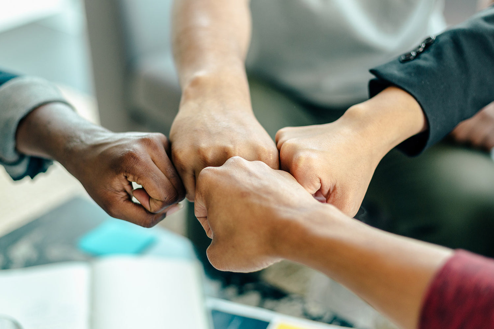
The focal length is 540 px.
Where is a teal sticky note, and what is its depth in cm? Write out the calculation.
Position in the image: (116, 239)
Edges: (78, 241), (154, 236)
Span in the image = sqrt((154 - 78)^2 + (241 - 236)^2) = 76 px
True span: about 8.5 cm
Distance = focal length * true span / span in the image = 540 * 8.5 / 76 = 60.4 cm
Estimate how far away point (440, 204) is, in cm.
50.4
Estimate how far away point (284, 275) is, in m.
0.611
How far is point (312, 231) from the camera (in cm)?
30.2
